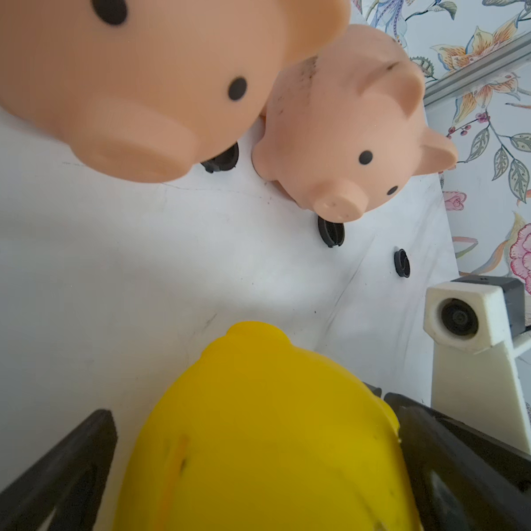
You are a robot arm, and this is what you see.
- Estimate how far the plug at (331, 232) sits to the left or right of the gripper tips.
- Right: 6.5 cm
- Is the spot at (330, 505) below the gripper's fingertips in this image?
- Yes
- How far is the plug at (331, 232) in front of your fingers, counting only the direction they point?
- 18.5 cm
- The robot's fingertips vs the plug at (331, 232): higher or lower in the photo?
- Lower
